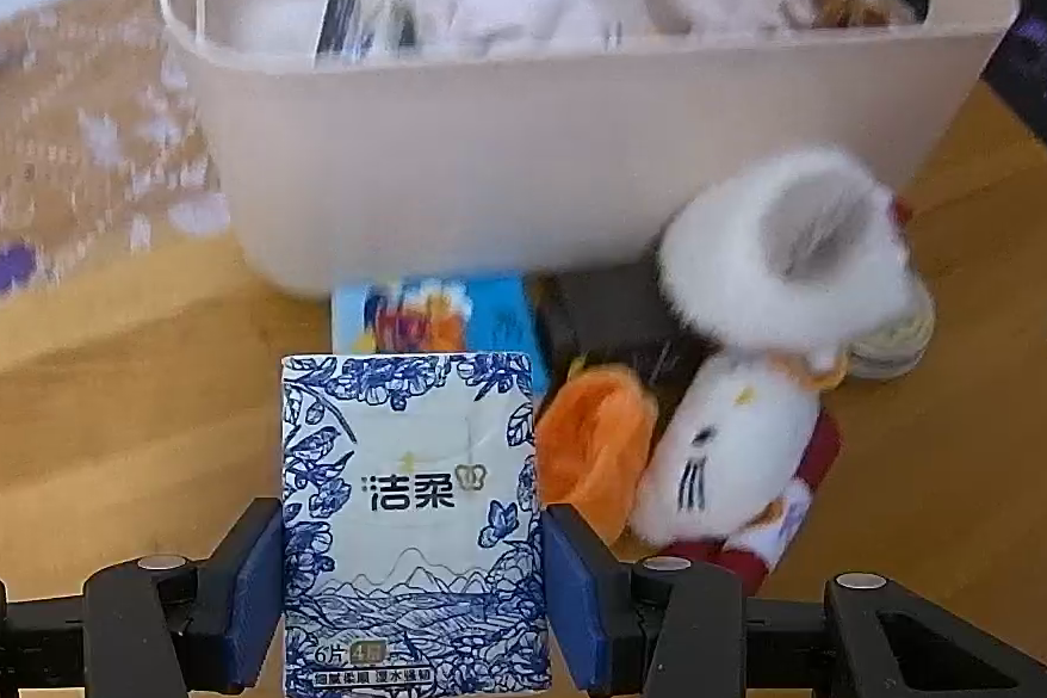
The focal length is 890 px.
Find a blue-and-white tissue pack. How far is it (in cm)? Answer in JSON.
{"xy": [408, 468], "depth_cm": 14.1}
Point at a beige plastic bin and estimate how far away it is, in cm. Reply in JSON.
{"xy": [527, 161], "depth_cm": 25.2}
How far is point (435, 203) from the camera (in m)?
0.265
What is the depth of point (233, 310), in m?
0.317
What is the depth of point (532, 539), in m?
0.138
